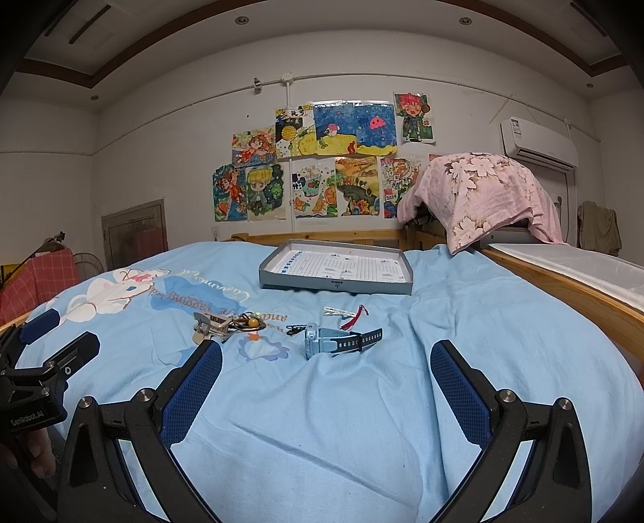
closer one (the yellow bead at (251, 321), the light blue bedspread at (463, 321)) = light blue bedspread
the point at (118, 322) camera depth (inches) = 12.1
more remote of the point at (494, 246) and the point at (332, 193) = point at (332, 193)
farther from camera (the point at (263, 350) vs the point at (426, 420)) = point at (263, 350)
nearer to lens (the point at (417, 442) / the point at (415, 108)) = point at (417, 442)
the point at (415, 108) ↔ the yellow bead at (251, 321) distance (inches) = 62.6
